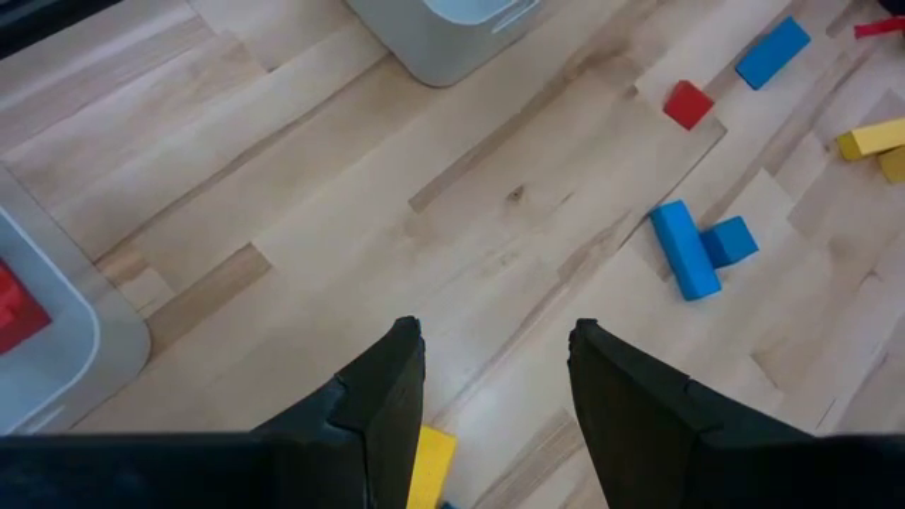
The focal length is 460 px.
how far away is the red block at (x=689, y=103) from the blue block at (x=778, y=48)
a) 1.5 in
b) 4.9 in
c) 2.7 in
d) 8.9 in
b

I'm about to grab the red block at (x=689, y=103). How wide is it?
a) 6.1 in
b) 2.8 in
c) 1.3 in
d) 13.3 in
c

Checking: how far is the yellow block at (x=434, y=453) from my camera right now?
a) 22.3 in
b) 10.8 in
b

What's the distance from my viewpoint to the blue block at (x=778, y=48)?
a) 33.3 in
b) 8.4 in
c) 16.7 in
c

